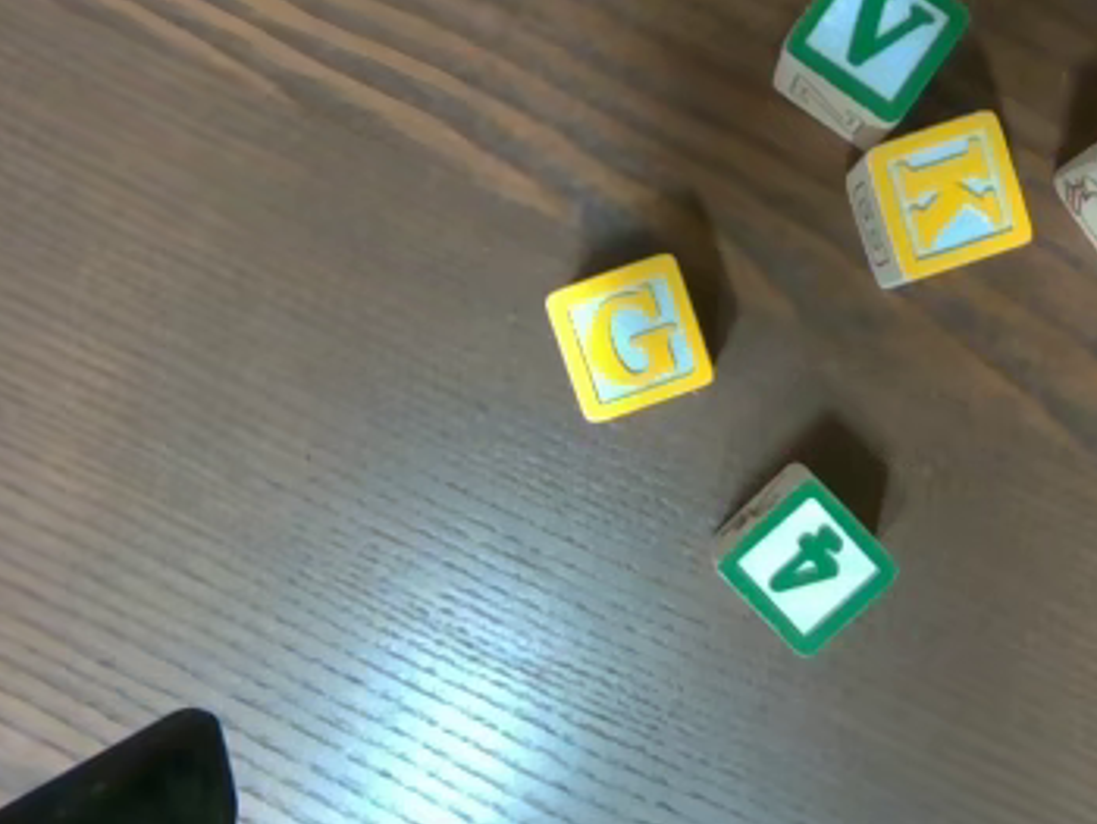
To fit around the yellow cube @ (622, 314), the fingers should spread 0.030 meters.
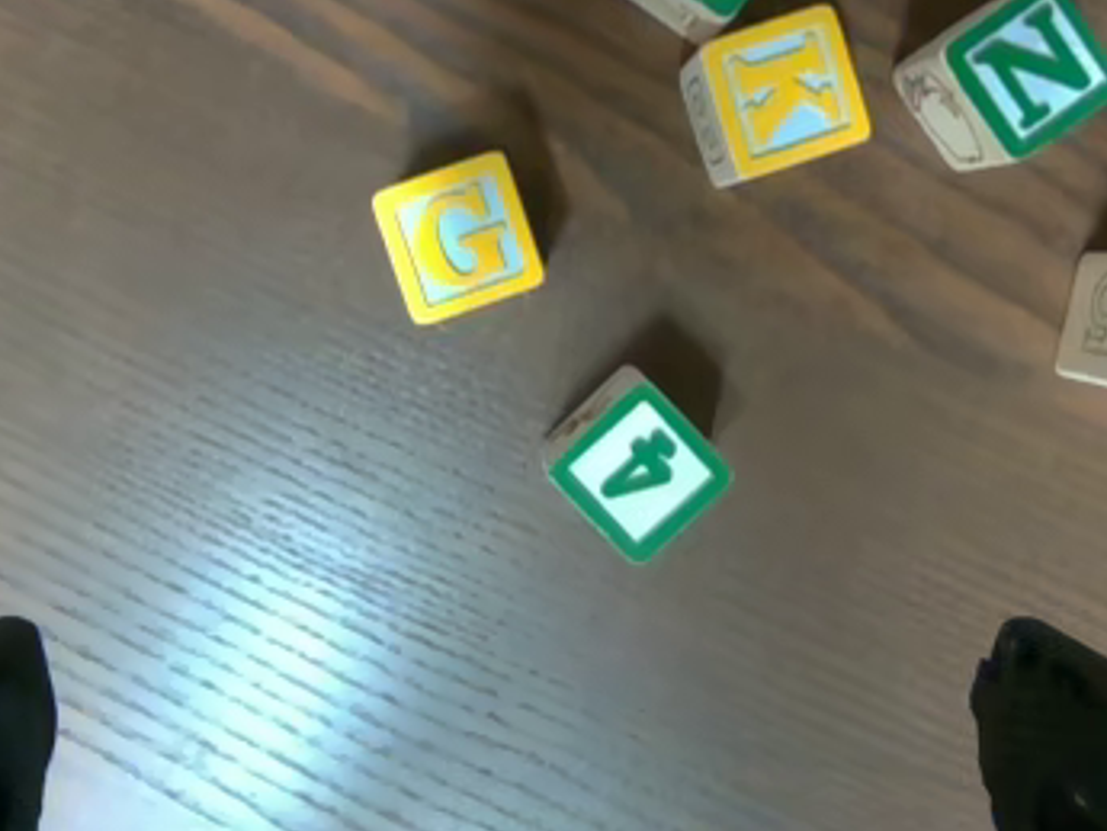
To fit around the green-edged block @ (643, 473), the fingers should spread 0.030 meters.
